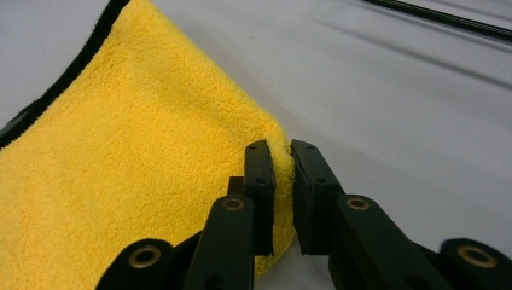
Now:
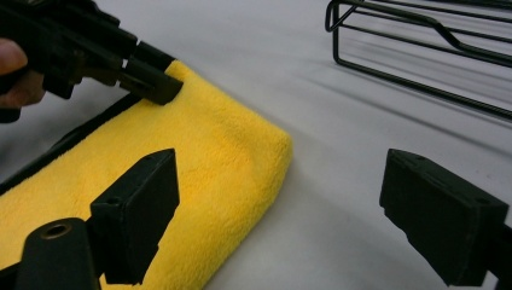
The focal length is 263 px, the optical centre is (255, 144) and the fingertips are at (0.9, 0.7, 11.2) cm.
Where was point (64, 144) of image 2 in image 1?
[12, 129]
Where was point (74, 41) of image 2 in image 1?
out of view
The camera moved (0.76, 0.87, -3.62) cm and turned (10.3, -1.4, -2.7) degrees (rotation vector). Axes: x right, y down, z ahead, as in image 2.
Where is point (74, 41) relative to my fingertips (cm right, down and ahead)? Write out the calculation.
In image 1: out of view, so can't triangulate
Depth ≈ 15.9 cm
Right of the camera ≈ -11.1 cm
Down from the camera ≈ -6.3 cm
From the fingertips = (right, down, depth) - fingertips = (-11.1, -6.3, 15.9) - (0.9, 0.7, 11.2) = (-12.0, -7.0, 4.7) cm
Is that point where the fingertips would close? no
